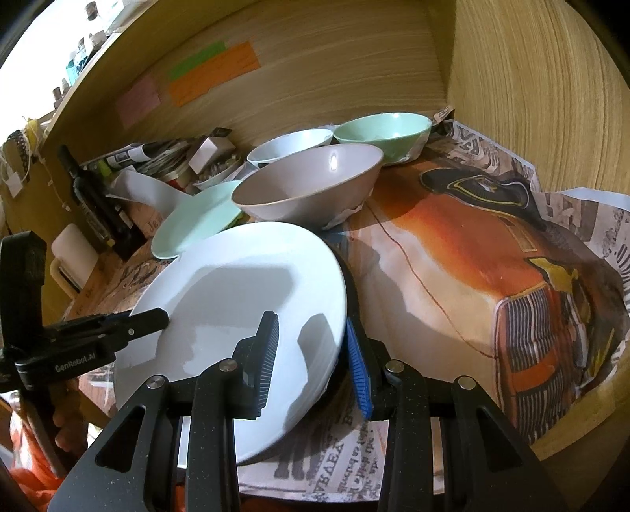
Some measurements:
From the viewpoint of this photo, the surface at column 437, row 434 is 3.4 inches away.
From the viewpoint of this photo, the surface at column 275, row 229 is 7.5 inches away.
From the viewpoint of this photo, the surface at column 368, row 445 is 3.7 inches away.
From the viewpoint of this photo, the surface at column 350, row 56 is 11.8 inches away.
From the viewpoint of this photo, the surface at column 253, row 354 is 3.3 inches away.
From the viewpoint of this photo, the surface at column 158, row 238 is 13.5 inches away.
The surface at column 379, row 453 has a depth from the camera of 3.4 inches.
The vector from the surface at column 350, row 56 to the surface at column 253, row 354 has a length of 17.7 inches.
